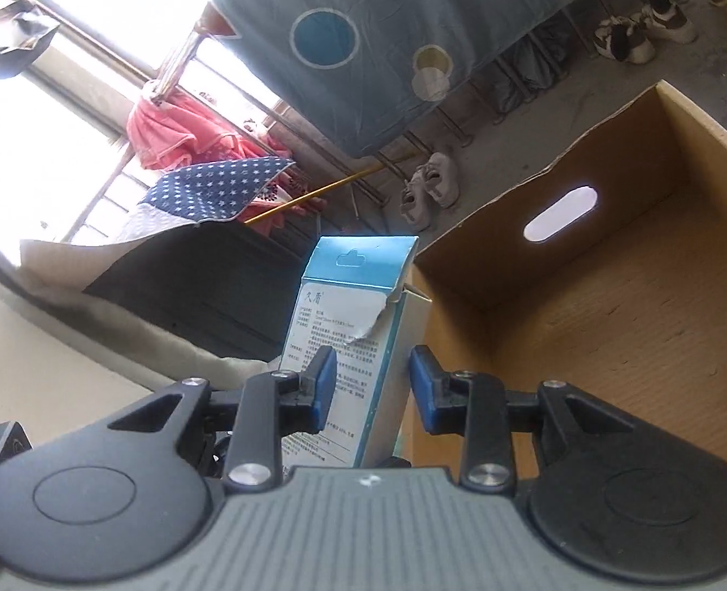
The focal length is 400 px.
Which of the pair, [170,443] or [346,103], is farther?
[346,103]

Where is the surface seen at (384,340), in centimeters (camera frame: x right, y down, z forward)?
(0.6, 1.4, 12.7)

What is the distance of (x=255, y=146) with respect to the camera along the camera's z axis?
5.230 ft

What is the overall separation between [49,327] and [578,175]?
0.784 metres

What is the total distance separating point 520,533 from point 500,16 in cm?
133.8

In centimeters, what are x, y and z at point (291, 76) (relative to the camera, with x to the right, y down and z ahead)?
(-24.7, -72.7, 121.1)

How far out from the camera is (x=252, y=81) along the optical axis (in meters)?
1.326

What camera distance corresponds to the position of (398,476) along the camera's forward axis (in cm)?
6.2

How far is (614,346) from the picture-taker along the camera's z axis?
303 mm

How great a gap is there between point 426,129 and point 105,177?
1375 millimetres

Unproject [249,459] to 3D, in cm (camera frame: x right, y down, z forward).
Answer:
(-2.0, 2.9, 6.4)

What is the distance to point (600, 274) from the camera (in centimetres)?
34.2

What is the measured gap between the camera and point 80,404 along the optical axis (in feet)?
1.724

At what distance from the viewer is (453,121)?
1.399m

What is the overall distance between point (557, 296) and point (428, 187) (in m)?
1.036

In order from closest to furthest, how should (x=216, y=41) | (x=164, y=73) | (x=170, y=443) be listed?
(x=170, y=443), (x=216, y=41), (x=164, y=73)

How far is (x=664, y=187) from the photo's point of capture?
29.4 centimetres

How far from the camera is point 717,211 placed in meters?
0.247

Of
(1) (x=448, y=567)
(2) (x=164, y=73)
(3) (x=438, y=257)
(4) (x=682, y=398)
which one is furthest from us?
(2) (x=164, y=73)

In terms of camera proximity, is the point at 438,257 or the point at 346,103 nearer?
the point at 438,257

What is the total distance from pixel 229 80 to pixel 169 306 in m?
0.973

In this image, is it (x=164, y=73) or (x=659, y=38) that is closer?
(x=659, y=38)

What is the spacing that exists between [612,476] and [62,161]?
2102 millimetres
